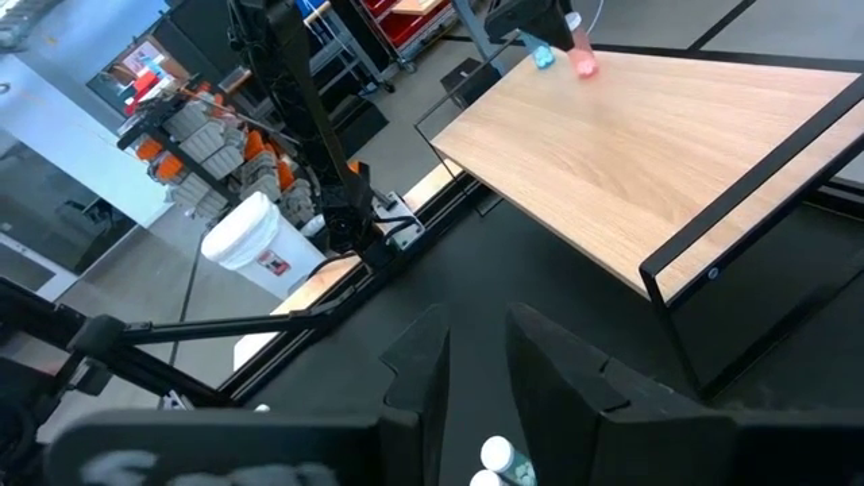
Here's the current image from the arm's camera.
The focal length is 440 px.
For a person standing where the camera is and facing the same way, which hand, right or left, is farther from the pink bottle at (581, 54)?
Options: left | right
left
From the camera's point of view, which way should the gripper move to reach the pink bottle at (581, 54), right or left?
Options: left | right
right
